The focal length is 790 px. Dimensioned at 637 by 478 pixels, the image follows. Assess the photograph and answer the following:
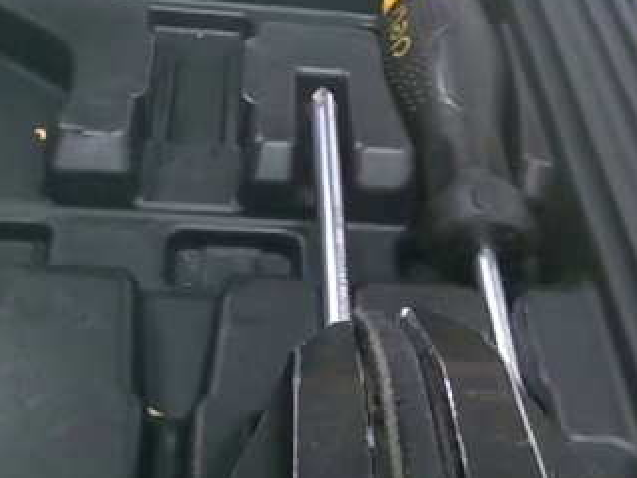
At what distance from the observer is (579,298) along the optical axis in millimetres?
128

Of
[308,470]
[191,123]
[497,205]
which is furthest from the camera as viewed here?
[191,123]

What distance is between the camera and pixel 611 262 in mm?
130

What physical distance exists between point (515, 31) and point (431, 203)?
5.4cm

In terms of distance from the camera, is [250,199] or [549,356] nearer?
[549,356]

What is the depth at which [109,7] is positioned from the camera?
16.6 cm

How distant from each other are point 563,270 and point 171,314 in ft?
0.220

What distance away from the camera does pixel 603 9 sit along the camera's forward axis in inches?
6.93

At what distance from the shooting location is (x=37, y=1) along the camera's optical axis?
165 mm

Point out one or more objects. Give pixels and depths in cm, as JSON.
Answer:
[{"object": "screwdriver", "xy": [322, 201], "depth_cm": 13.9}]

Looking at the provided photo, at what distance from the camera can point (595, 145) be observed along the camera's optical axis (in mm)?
144

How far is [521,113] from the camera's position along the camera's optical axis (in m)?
0.156

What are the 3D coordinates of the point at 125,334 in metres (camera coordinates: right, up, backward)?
(-0.028, -0.014, -0.116)

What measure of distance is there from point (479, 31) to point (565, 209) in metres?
0.048

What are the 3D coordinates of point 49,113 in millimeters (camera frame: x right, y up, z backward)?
(-53, 25, -157)

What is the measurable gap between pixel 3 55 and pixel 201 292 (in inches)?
2.86

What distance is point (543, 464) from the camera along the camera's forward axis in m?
0.066

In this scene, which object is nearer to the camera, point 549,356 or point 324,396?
point 324,396
